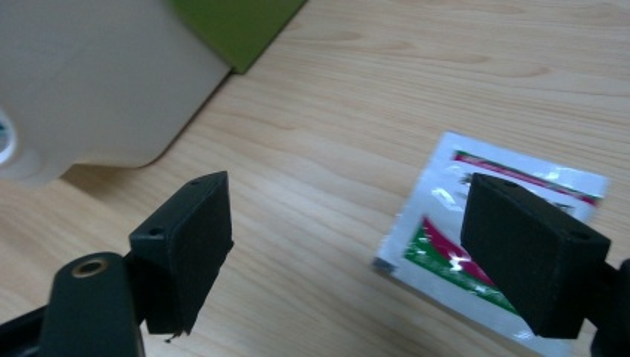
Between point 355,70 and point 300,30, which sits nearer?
point 355,70

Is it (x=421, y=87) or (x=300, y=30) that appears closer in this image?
(x=421, y=87)

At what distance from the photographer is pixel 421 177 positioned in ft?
0.514

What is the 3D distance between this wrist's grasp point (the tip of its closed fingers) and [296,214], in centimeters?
4.8

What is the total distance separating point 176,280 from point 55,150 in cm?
10.9

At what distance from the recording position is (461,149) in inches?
6.38

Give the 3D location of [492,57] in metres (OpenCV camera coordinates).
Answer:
(0.111, -0.076, 0.198)

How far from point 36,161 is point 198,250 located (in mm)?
101

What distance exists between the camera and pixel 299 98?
0.658ft

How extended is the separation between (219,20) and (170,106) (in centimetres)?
5.7

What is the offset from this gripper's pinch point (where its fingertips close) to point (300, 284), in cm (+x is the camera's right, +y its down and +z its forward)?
(-1.4, 3.7, 2.5)

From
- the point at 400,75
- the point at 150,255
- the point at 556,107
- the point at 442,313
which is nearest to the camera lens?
the point at 150,255

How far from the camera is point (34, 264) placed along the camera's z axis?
16.1 cm

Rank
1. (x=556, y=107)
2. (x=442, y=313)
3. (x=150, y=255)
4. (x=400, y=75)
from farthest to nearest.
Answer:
(x=400, y=75) → (x=556, y=107) → (x=442, y=313) → (x=150, y=255)

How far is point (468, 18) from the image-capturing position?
0.731 feet

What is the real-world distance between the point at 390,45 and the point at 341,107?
0.216 feet

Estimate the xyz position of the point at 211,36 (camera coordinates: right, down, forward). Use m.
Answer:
(-0.058, -0.081, 0.182)

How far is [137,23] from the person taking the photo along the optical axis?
148 millimetres

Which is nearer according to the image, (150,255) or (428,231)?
(150,255)

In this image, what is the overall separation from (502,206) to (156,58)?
0.166 m

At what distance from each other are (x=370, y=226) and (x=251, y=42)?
0.148 metres

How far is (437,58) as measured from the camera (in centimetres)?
20.4

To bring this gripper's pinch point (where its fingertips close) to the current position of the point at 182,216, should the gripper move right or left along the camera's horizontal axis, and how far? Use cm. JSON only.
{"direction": "left", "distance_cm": 3.8}

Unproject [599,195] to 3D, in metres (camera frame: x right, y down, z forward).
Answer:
(0.125, 0.007, 0.140)

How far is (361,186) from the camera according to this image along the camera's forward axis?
0.160m

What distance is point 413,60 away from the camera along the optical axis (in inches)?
8.13

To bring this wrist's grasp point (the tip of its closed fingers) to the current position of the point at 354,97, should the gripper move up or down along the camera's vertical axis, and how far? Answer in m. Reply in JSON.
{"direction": "up", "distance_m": 0.058}
